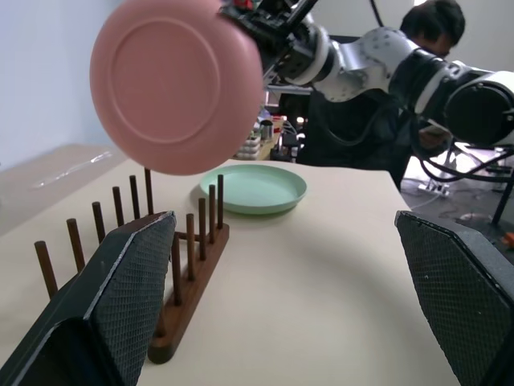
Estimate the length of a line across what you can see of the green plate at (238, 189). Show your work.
Physical span ≈ 18.8 cm
Edges: (201, 189), (306, 189)
Span in pixels = 306 - 201 = 105 px
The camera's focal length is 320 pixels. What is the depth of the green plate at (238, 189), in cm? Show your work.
Depth = focal length * physical span / span in pixels = 320 * 18.8 / 105 = 57.3 cm
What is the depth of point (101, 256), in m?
0.069
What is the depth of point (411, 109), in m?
0.368
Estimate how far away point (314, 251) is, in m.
0.427
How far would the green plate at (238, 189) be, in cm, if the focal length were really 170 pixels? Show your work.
Depth = focal length * physical span / span in pixels = 170 * 18.8 / 105 = 30.4 cm
